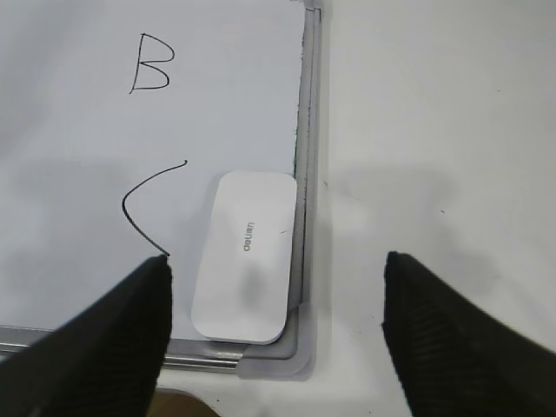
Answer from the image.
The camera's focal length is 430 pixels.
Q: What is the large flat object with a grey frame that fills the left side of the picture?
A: A whiteboard
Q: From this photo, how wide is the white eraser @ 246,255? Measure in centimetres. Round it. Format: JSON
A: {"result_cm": 6}
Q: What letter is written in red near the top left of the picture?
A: The letter B, but it's black, not red
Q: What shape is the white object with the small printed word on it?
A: It is a rectangle with rounded corners.
